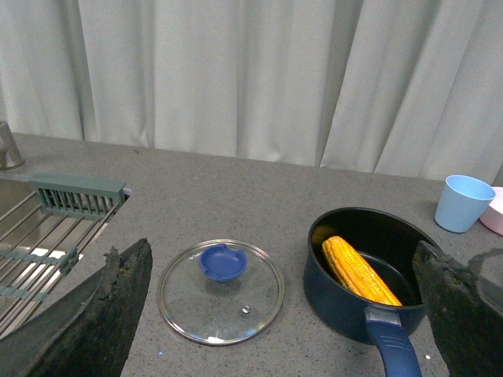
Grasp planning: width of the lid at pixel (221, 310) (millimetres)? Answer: Close to 168 millimetres.
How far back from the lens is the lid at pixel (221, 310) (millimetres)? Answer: Looks like 392 millimetres.
